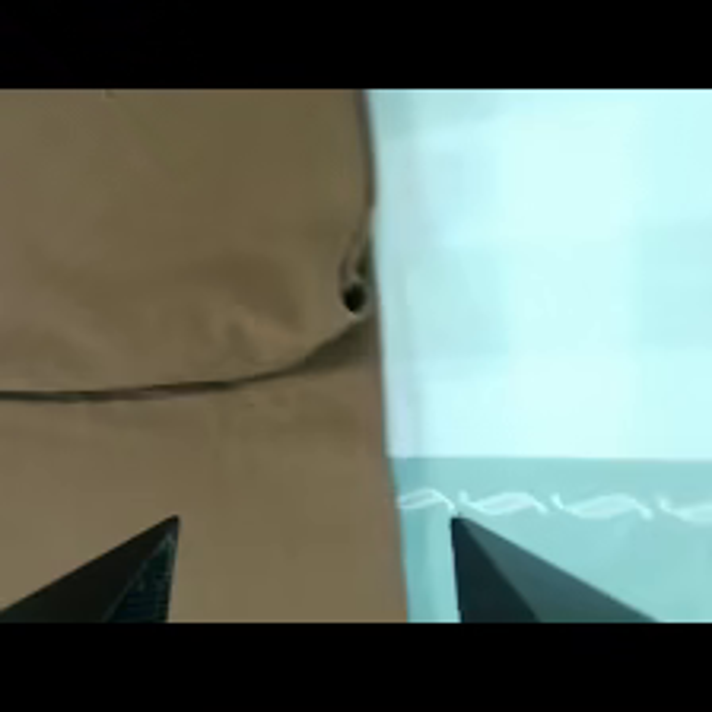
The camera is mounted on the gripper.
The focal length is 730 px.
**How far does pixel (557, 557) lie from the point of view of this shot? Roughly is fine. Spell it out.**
two hundred ninety millimetres

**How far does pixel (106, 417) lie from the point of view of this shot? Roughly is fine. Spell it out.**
three hundred seventy-five millimetres

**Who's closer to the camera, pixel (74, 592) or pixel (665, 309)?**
pixel (74, 592)

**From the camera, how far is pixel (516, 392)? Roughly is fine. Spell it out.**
two hundred seventy-five millimetres

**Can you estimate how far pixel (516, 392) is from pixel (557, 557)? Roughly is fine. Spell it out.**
seventy-one millimetres

